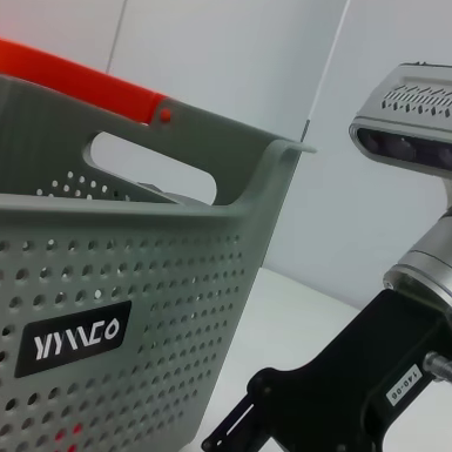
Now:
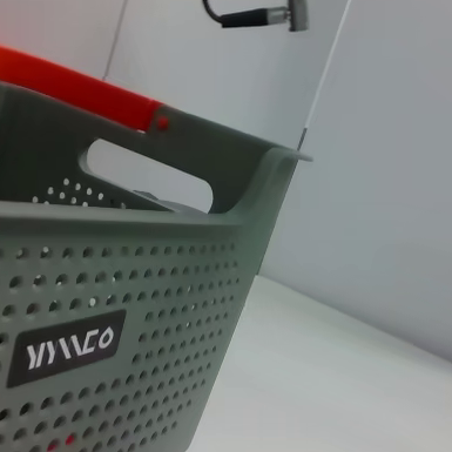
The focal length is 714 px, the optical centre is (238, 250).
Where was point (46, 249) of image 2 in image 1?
[51, 241]
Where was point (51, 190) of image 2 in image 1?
[55, 183]
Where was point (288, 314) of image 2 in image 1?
[292, 305]
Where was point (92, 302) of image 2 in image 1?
[97, 294]
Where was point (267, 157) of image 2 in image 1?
[269, 149]
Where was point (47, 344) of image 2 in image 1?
[54, 335]
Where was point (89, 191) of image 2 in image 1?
[93, 184]
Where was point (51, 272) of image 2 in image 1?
[56, 264]
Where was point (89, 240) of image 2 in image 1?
[94, 232]
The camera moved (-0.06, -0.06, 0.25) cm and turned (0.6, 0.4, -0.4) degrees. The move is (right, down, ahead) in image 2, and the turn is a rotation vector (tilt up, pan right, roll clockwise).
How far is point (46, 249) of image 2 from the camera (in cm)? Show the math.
Same point in image 1: (51, 241)
Lens distortion: small
Corrected for the turn = (51, 241) rotated by (-0.6, -0.4, 0.4) degrees = (46, 247)
Disparity in y = 247 - 249 = -2 px, too small to triangulate
Depth ≈ 24.5 cm
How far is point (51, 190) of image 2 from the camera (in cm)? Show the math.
Same point in image 1: (55, 183)
Lens distortion: small
Corrected for the turn = (55, 183) rotated by (-0.6, -0.4, 0.4) degrees = (50, 189)
Disparity in x = 50 - 51 = -1 px, too small to triangulate
Depth ≈ 51.2 cm
